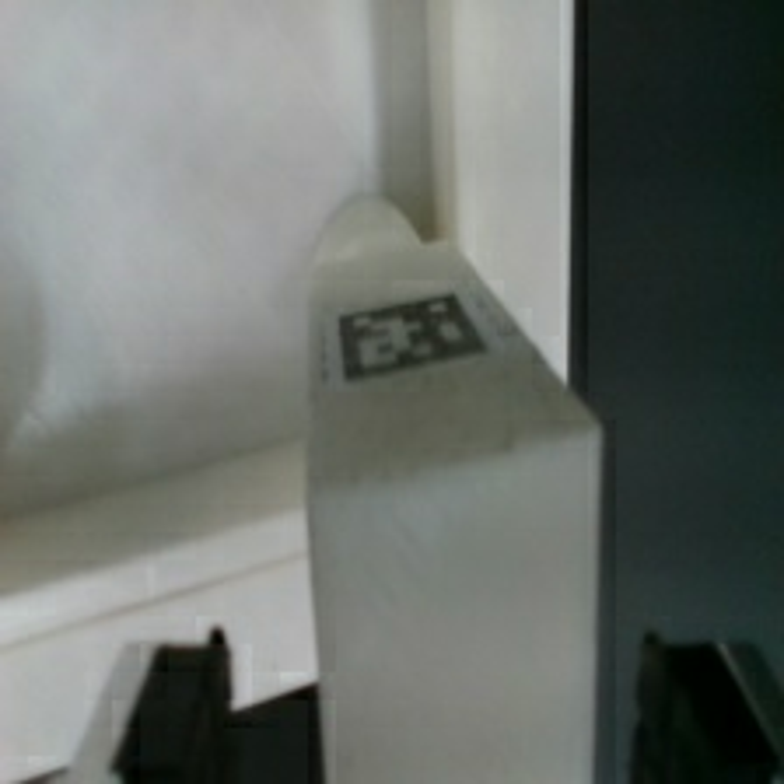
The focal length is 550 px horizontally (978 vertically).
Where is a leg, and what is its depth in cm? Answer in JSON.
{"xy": [449, 526], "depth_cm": 6.1}
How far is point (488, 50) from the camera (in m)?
0.117
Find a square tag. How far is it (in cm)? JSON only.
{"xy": [404, 337], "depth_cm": 8.6}
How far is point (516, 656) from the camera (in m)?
0.066
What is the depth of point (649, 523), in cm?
18.3
